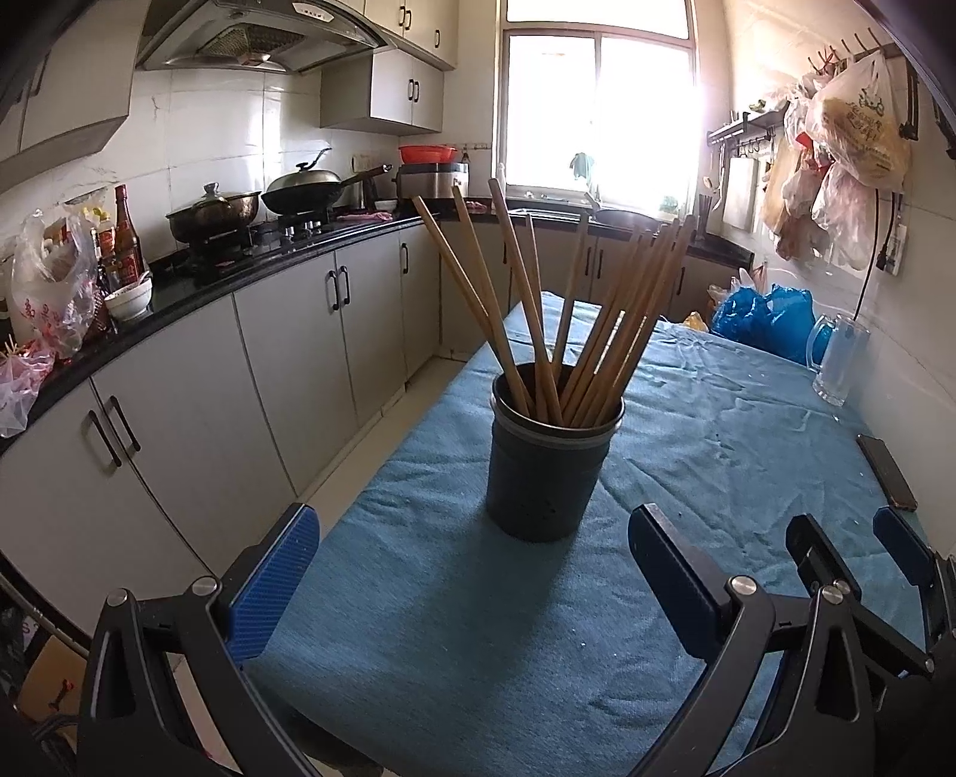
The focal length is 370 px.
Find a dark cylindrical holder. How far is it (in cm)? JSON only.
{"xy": [542, 468], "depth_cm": 20.0}
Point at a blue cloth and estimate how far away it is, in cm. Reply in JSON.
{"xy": [446, 646], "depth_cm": 17.1}
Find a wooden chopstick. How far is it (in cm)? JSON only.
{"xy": [512, 247], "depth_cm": 22.4}
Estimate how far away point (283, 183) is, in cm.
95.1
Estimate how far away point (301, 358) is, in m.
0.95
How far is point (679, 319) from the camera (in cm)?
139.8
